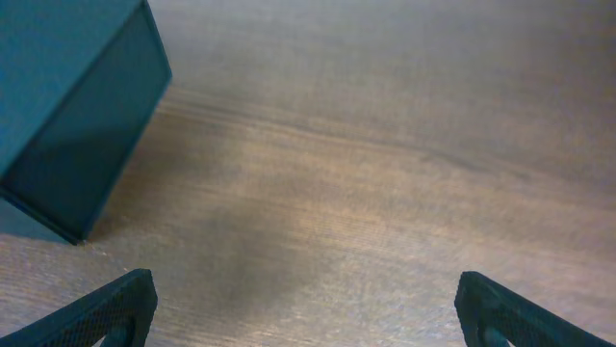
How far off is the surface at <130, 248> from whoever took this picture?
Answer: About 8.8 inches from the camera.
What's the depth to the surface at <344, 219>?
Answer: Maybe 9.9 inches.
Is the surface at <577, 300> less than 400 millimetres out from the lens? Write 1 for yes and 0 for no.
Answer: 1
